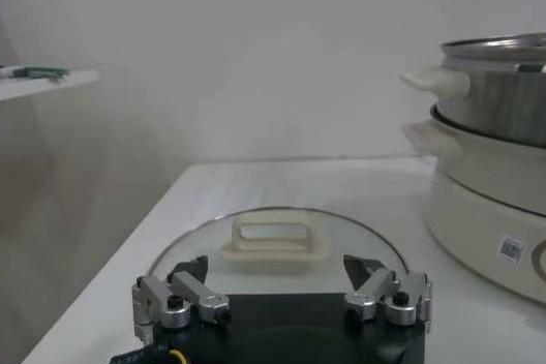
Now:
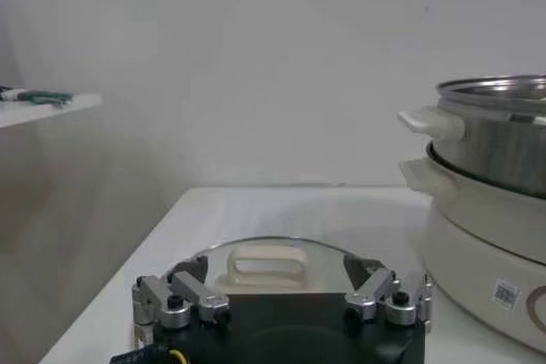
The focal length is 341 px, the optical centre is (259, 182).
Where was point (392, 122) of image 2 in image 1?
[394, 91]
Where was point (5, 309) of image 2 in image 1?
[13, 291]
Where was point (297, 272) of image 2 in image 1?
[302, 237]
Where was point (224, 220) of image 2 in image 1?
[227, 194]
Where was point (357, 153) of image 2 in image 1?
[358, 124]
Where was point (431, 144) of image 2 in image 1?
[435, 106]
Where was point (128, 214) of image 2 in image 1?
[130, 193]
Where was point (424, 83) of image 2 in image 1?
[426, 50]
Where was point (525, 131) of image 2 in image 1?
[534, 81]
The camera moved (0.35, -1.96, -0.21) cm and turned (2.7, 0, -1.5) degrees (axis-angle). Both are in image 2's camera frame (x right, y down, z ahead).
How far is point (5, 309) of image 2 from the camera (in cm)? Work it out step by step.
In image 1: (13, 291)
Lens distortion: small
With the camera's turn undone = (13, 291) rotated by (-2.7, 0, 1.5) degrees = (6, 302)
Disparity in y = 302 - 309 = -7 px, too small to triangulate
Depth: about 90.2 cm
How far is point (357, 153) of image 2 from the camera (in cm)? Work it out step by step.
In image 1: (358, 124)
Lens distortion: small
With the camera's turn undone = (358, 124) rotated by (-2.7, 0, 1.5) degrees = (359, 143)
Disparity in y = 143 - 153 = -10 px
Pixels from centre = 143 - 182 = -39 px
Depth = (focal length * move down - pixels from centre * move ahead) / disparity = (341 * (-1.96) - (-39) * (-0.21)) / (-10) = (-668.36 - 8.19) / (-10) = -676.55 / (-10) = 67.7 cm
